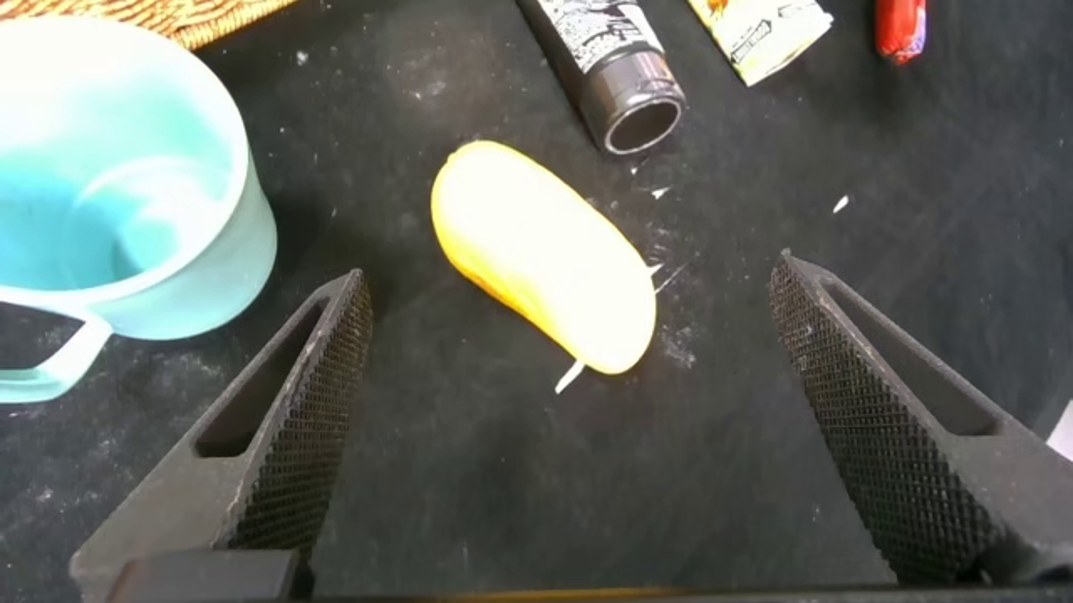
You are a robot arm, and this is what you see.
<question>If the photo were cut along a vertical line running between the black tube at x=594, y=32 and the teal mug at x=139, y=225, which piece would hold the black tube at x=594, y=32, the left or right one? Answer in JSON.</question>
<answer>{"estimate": "right"}</answer>
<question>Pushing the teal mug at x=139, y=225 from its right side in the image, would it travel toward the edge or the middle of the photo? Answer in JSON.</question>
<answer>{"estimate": "the edge"}</answer>
